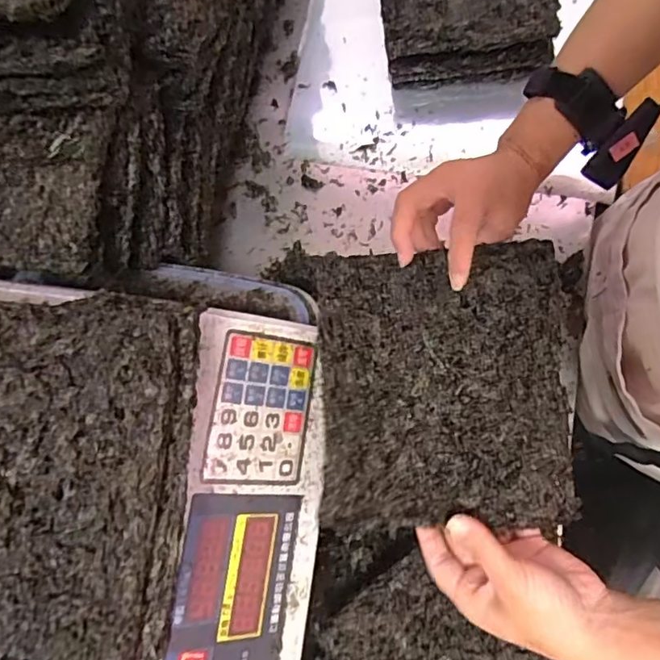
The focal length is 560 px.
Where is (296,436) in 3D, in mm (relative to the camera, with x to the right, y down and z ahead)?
(-21, 82, 454)

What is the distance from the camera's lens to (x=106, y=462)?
0.34m

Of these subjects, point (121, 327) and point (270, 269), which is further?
point (270, 269)

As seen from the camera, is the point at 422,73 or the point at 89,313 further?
the point at 422,73

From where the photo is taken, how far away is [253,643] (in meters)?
0.44

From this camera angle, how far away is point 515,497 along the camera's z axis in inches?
14.84

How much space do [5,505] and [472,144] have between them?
589mm

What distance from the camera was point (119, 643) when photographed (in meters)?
0.33

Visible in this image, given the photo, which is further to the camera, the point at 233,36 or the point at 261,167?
the point at 261,167

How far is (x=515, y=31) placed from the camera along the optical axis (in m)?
0.60

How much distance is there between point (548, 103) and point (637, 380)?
8.61 inches

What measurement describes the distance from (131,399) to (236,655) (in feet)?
0.70

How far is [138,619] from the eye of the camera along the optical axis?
33.4 cm

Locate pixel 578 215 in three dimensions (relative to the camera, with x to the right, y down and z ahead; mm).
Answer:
(313, -144, 646)

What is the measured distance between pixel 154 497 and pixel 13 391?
102 millimetres

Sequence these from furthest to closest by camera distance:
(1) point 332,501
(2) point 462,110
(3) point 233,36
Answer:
(2) point 462,110
(3) point 233,36
(1) point 332,501

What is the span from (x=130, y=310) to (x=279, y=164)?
0.42 metres

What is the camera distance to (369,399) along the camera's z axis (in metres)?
0.41

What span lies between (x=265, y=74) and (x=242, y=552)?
593 mm

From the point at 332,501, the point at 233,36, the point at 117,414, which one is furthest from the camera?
the point at 233,36

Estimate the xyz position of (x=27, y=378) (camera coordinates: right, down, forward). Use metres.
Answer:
(-0.168, 0.026, 0.358)

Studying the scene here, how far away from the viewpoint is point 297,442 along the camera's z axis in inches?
17.87

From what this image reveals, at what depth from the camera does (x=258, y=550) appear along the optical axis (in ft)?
1.45
